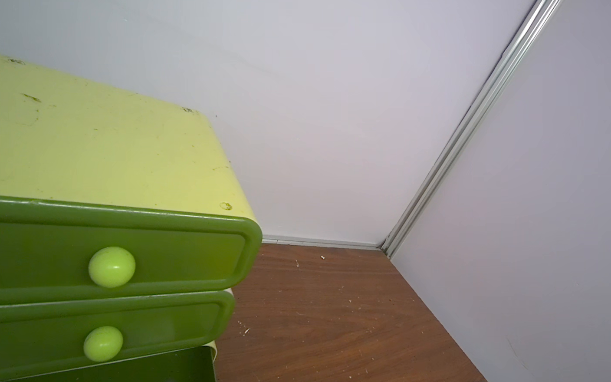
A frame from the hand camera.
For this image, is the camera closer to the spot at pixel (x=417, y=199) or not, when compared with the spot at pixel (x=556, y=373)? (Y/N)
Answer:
N
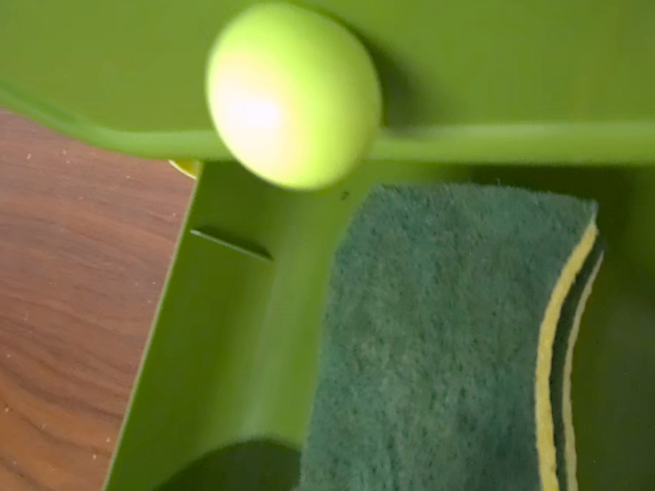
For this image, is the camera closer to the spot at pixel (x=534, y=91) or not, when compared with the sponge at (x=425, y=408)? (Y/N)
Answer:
Y
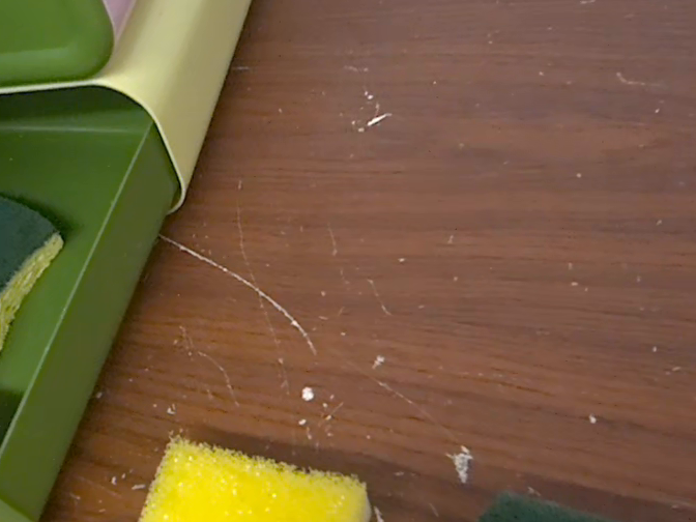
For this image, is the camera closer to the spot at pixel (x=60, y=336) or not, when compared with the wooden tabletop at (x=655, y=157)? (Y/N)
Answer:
Y
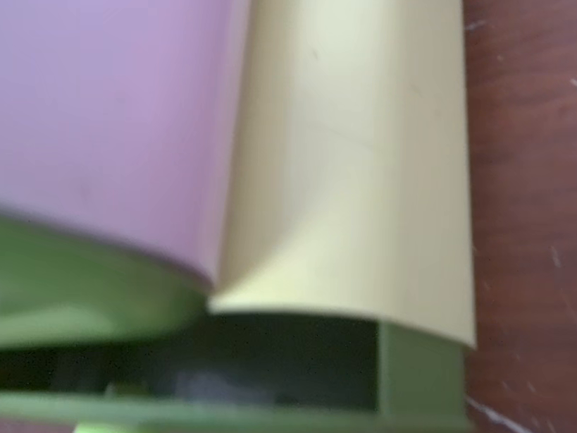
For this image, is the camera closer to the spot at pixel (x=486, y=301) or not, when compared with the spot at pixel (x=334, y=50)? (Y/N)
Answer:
N
